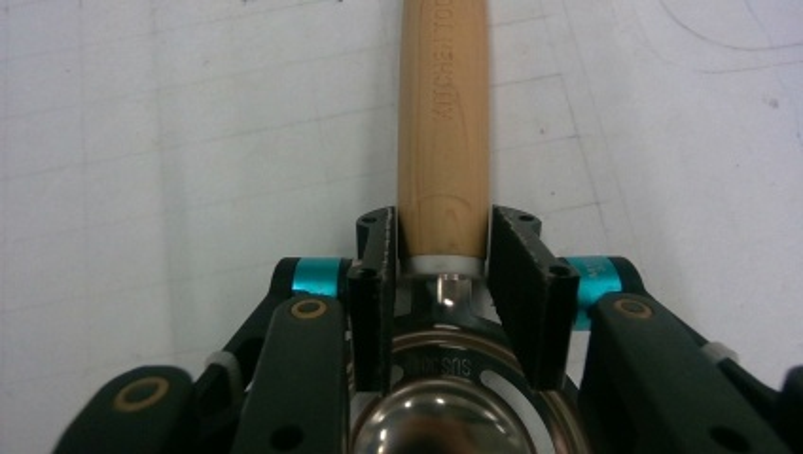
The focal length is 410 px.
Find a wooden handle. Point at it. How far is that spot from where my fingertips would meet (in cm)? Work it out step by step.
Where the fingertips would meet: at (434, 250), depth ≈ 11.2 cm
Wooden handle: at (444, 34), depth ≈ 9.4 cm
Ahead = object depth − fingertip depth = 9.4 − 11.2 = -1.8 cm
Right of the fingertips ≈ 0.1 cm
Down from the fingertips ≈ -5.1 cm
Straight-line distance = √(ahead² + right² + down²) = √((-1.8)² + 0.1² + (-5.1)²) = 5.4 cm
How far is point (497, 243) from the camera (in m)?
0.089
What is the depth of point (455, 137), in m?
0.091
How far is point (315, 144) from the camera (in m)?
0.118
